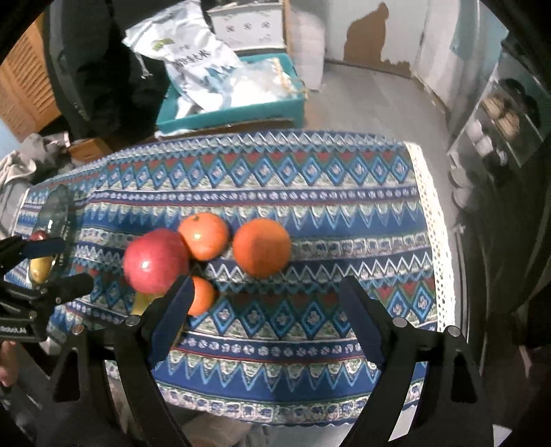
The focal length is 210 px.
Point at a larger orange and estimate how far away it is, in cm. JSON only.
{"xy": [261, 242], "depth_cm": 22.2}
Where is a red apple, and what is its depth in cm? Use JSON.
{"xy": [154, 260], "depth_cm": 17.7}
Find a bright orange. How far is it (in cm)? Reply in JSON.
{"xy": [205, 233], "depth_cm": 23.2}
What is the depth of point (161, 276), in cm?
17.8
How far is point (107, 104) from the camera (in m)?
0.430
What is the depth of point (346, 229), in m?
0.270
